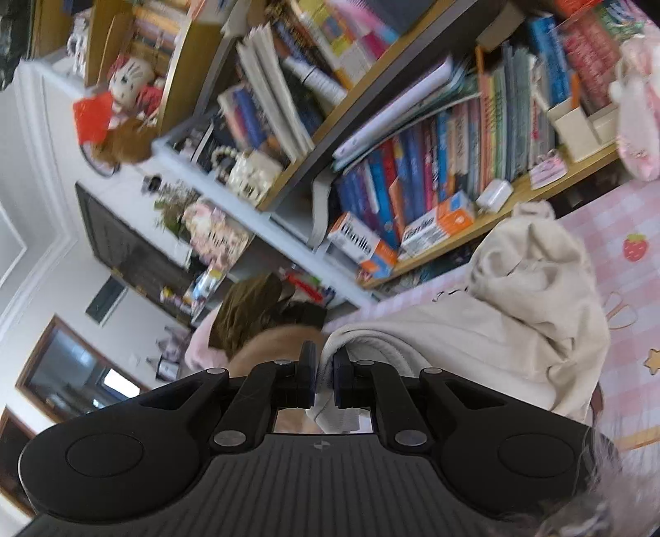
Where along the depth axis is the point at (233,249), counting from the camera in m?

0.75m

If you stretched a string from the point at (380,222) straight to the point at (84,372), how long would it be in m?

3.10m

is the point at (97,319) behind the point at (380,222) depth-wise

yes

